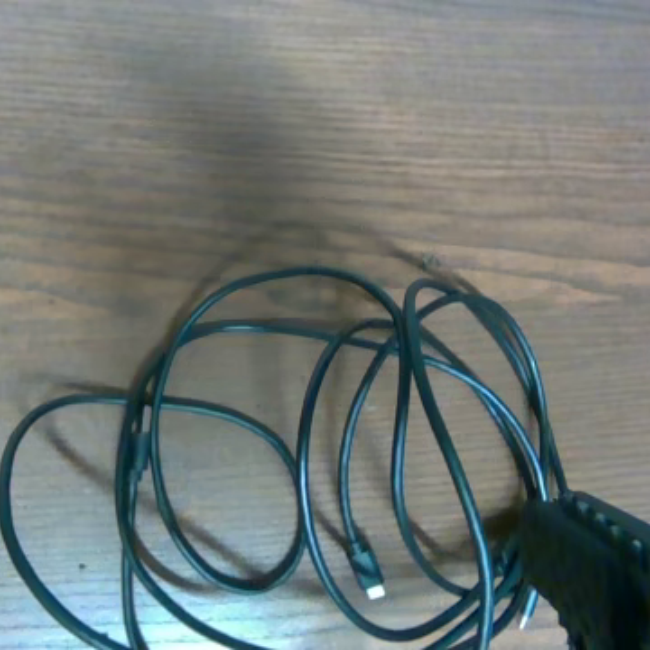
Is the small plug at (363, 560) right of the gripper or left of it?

Right.

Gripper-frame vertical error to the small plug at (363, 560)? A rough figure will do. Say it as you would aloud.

Fifteen centimetres down.

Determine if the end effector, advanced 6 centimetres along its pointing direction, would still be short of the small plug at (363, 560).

Yes.

